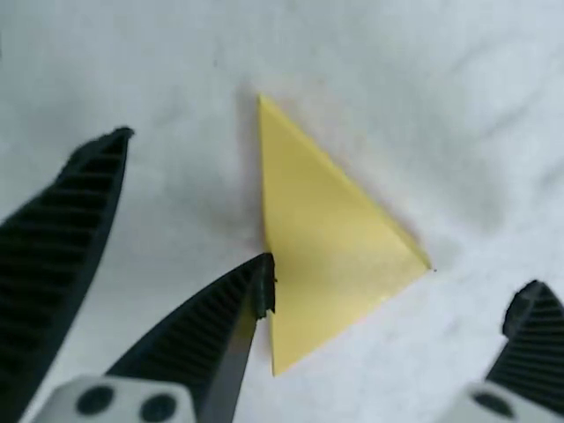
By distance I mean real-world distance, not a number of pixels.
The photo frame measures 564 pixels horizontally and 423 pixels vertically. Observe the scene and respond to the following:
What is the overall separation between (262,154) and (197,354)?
0.197ft

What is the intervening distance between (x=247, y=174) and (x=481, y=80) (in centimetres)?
7.7

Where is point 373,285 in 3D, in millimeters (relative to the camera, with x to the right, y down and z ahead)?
(32, 27, 135)

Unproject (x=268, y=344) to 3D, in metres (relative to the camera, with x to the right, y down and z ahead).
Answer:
(-0.003, 0.056, 0.162)

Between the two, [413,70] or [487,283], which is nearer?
[413,70]

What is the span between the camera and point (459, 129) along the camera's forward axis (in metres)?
0.12

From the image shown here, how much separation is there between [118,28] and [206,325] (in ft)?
0.29

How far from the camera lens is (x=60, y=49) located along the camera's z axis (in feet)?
0.39

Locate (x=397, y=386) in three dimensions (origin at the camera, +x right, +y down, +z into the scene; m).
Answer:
(0.051, 0.076, 0.169)

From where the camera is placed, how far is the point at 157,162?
5.25 inches

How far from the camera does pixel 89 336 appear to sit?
0.17m

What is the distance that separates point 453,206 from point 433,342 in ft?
0.19

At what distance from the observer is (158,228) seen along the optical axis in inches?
5.66

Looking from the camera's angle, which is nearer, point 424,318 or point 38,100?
point 38,100

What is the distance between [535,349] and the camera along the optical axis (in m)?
0.09

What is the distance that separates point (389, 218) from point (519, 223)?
0.142 feet

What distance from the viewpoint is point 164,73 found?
0.12m

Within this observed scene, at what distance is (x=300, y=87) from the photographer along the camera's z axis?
122mm

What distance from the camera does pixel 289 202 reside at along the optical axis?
125 mm

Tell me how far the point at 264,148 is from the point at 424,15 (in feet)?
0.19
